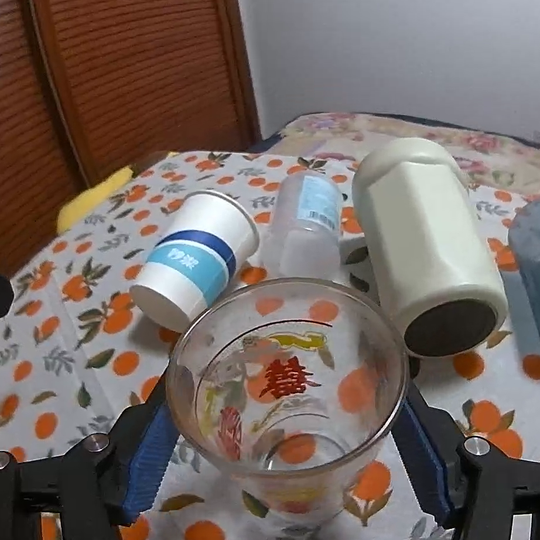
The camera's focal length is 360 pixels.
Input: 100 mm wide hole, the white paper cup seen at (x=212, y=232) pass or not
a: Yes
b: No
Output: a
Input: Report the longest visible dimension of the white paper cup seen at (x=212, y=232).
a: 99 mm
b: 61 mm
Output: a
